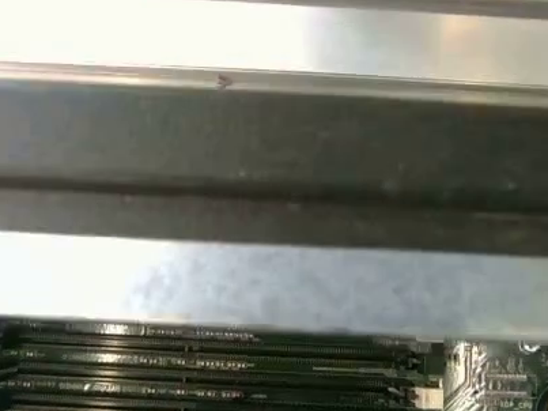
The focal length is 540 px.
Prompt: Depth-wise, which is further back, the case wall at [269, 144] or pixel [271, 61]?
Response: pixel [271, 61]

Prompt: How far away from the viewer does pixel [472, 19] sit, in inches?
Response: 9.3

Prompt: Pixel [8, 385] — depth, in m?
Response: 0.178

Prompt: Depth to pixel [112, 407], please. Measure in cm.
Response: 18.0

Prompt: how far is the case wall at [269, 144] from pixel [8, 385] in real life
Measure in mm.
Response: 176

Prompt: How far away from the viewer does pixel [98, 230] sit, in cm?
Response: 4.2

